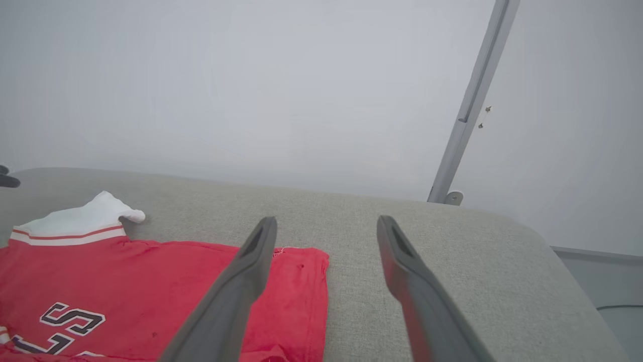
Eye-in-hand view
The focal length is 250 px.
Prompt: Depth reading at the hem at (312, 301)?
Response: Close to 268 millimetres.

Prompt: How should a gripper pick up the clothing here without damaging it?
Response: Pinch a loose edge or fold of the fabric gently and lift it slowly so it doesn't snag or stretch.

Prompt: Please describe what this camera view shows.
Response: A red garment with white trim and dark-edged white lettering lies on a grey surface with a rounded corner. Two dark gripper fingers reach in from the bottom of the view. Behind the surface is a plain pale background with a slanted grey post on the right.

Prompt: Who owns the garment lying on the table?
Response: I can't tell from the photo who owns it.

Prompt: What distance is the slanted grey metal post at (472, 100) from the camera at?
Response: Roughly 563 millimetres from the viewpoint.

